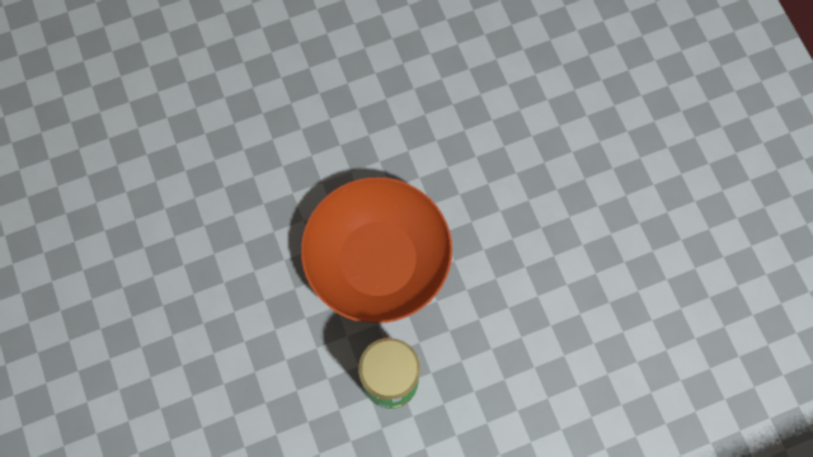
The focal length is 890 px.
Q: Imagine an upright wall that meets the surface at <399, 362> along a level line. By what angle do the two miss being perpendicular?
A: Approx. 0 deg.
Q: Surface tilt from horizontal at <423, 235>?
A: Approx. 40 deg.
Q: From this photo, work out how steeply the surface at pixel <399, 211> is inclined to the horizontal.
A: Approx. 40 deg.
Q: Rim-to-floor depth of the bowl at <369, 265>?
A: Approx. 4.7 centimeters.
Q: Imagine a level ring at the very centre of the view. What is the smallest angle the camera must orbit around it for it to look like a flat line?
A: Approx. 74 deg.
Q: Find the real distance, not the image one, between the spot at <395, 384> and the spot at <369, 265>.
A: Approx. 19.9 centimeters.
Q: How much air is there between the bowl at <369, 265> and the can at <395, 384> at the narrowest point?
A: Approx. 2.8 centimeters.
